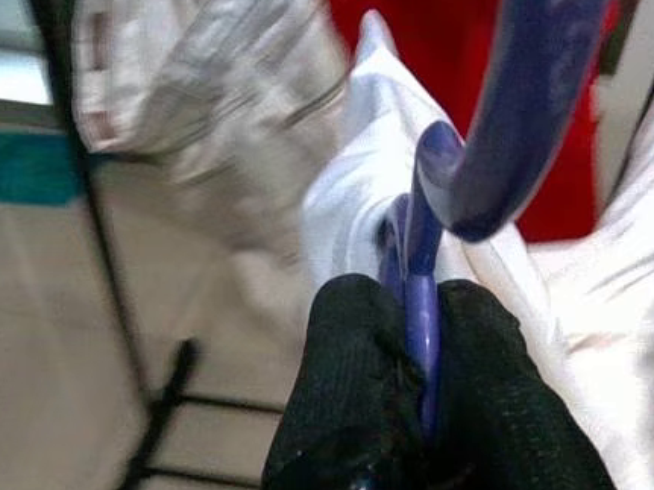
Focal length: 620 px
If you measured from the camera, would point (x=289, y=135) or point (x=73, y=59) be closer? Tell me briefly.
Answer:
Point (x=289, y=135) is in front.
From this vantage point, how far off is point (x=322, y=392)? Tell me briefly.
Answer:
Around 6.4 cm.
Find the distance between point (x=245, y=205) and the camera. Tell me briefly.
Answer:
I'd estimate 52.2 cm.
